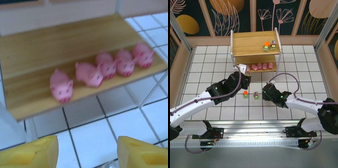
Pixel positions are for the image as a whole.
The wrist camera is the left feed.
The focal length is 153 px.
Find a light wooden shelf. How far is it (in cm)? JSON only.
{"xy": [59, 48], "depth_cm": 29.9}
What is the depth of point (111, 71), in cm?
24.9
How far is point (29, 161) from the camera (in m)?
0.071
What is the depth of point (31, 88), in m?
0.243
